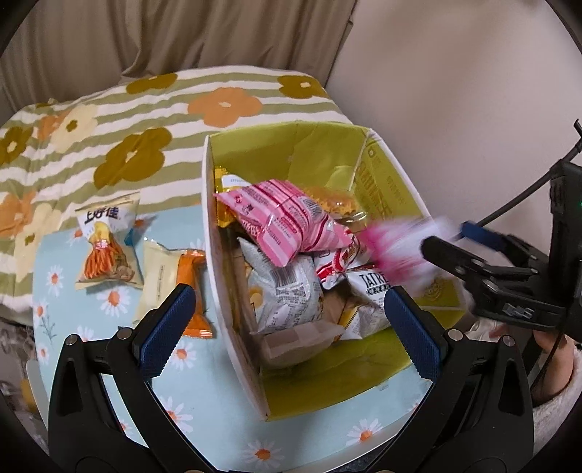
Range to the spot at column 185, row 187? Roughly is fine.
541 mm.

What depth does the camera see the spot at column 250, row 274 at? Roughly is fine.
244 mm.

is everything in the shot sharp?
No, the pink and white item by the gripper on the right is motion-blurred while most of the rest is sharp.

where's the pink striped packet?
in the open box, on top of other packets

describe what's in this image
An open box full of snack-like packets sits on a light blue floral cloth with two more packets to its left, a striped flowery blanket and curtain behind, and black gripper parts in front and at the right, where a person's hand is also visible.

How much more depth does the cloth located at column 204, row 386 have than the spot at column 220, row 320? Roughly is fine.
56 mm.

What's nearer the camera in this picture, the green striped flower blanket located at column 146, row 120 or the wall located at column 455, row 91?
The wall.

